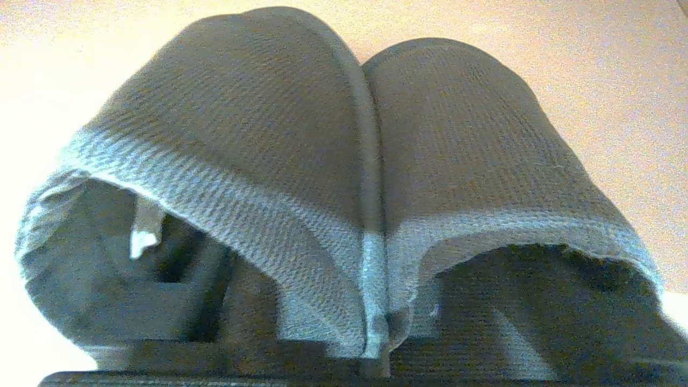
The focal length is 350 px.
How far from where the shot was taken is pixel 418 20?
0.238 metres

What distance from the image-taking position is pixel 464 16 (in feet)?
0.773

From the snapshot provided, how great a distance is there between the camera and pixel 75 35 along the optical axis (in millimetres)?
252

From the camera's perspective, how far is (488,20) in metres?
0.232

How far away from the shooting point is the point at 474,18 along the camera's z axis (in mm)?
234

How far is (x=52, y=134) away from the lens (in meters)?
0.214

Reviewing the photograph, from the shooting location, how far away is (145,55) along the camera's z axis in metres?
0.240

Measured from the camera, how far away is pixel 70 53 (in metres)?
0.244
